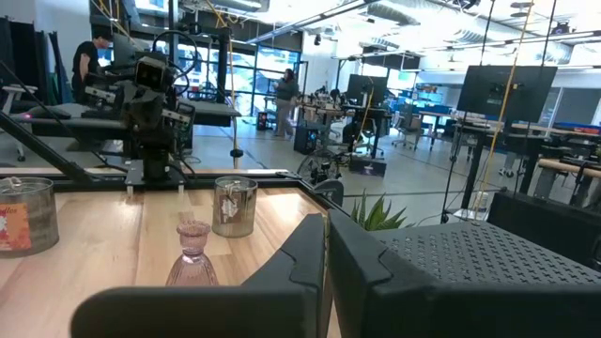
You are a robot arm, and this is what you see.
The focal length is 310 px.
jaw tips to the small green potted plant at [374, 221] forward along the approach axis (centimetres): 27.2
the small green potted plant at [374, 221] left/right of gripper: right
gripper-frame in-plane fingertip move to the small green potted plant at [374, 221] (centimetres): right by 9.3, then down by 15.6
